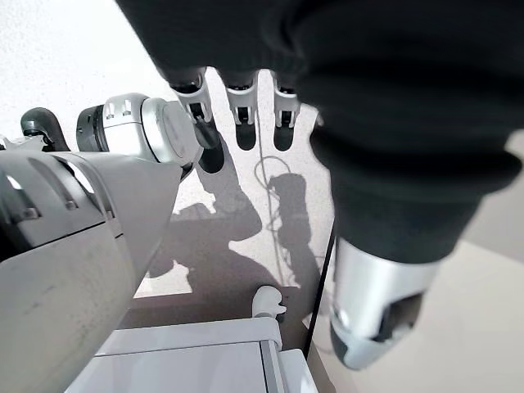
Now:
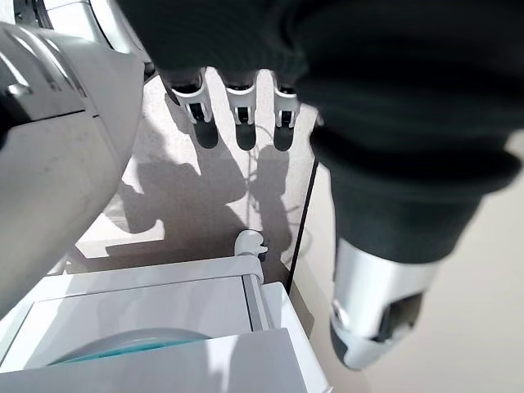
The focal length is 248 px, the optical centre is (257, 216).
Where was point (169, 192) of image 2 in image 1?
[191, 249]
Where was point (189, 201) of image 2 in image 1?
[210, 256]
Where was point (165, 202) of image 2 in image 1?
[187, 258]
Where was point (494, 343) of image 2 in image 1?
out of view
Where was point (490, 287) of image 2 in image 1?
out of view
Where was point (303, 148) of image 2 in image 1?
[322, 209]
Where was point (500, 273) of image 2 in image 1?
out of view
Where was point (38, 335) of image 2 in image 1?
out of view
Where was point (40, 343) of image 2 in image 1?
out of view
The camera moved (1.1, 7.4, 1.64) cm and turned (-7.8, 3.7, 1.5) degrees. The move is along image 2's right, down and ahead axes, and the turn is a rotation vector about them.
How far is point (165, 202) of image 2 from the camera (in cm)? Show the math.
Match in image 1: (187, 258)
Lens distortion: small
Corrected for the turn = (187, 258) rotated by (7.8, -3.7, -1.5) degrees = (171, 226)
Disparity in y = 226 - 202 = 24 px
Pixels from centre = 226 - 216 = 10 px
Depth = (focal length * move down - pixels from centre * move ahead) / disparity = (248 * 7.4 - 10 * 1.64) / 24 = (1835.2 - 16.4) / 24 = 1818.8 / 24 = 75.8 cm
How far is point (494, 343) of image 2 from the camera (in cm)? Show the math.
Match in image 1: out of view, so can't triangulate
Depth by eye ≈ 32.7 cm
